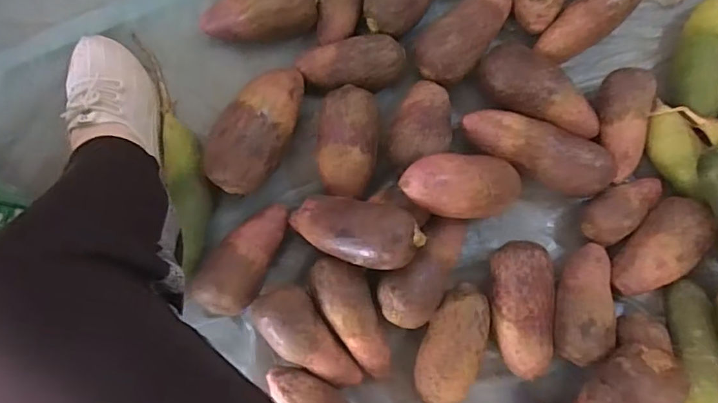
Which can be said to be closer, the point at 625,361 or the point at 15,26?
the point at 625,361

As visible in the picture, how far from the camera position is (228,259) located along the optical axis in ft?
1.822

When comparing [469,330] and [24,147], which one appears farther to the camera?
[24,147]

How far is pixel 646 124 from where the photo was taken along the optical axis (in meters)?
0.623

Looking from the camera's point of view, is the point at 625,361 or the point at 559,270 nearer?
the point at 625,361

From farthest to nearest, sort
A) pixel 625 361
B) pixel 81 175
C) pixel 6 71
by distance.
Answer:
pixel 6 71 → pixel 625 361 → pixel 81 175

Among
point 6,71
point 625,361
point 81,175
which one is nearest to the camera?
point 81,175

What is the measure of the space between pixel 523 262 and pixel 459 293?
80 mm

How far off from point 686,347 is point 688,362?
17mm

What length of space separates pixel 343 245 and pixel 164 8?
40.7 centimetres

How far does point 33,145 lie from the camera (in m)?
0.636

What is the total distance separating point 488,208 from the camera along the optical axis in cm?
57.1

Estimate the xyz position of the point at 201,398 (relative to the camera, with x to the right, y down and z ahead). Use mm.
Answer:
(-87, 108, 285)

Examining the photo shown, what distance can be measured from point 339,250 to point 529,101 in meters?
0.288

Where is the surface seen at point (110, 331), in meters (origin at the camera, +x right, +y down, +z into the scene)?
(-0.122, 0.064, 0.253)

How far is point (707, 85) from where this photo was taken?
64.0cm

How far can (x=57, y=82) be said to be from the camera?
0.635 meters

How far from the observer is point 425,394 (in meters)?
0.569

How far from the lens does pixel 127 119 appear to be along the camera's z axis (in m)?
0.571

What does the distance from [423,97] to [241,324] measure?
1.129 feet

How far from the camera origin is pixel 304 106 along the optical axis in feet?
2.139

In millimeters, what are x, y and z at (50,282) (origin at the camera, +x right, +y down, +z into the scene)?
(-143, 38, 237)

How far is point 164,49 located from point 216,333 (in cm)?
36.8
